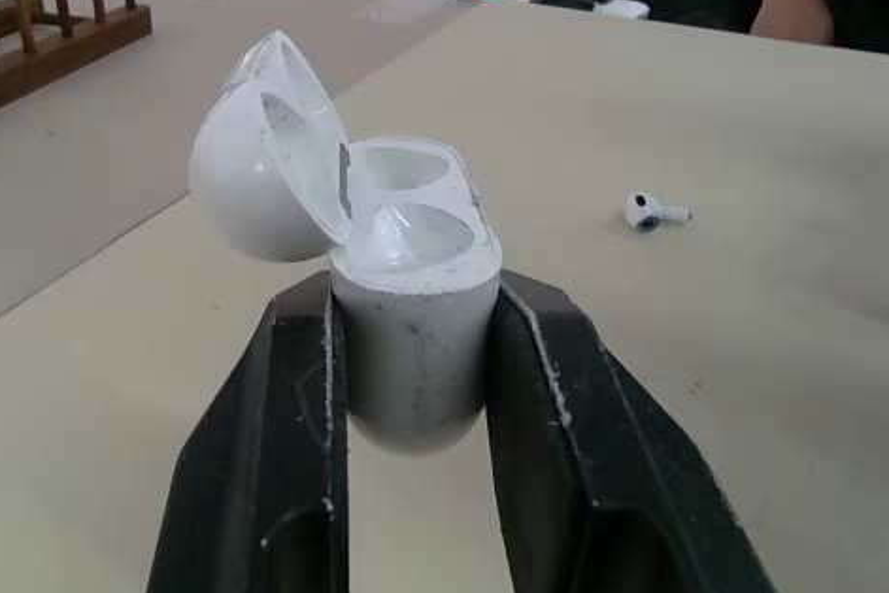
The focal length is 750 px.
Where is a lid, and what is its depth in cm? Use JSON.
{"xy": [268, 155], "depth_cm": 8.3}
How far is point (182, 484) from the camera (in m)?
0.066
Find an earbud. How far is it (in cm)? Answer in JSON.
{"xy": [646, 212], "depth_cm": 30.5}
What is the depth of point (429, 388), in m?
0.086
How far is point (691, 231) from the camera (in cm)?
31.3
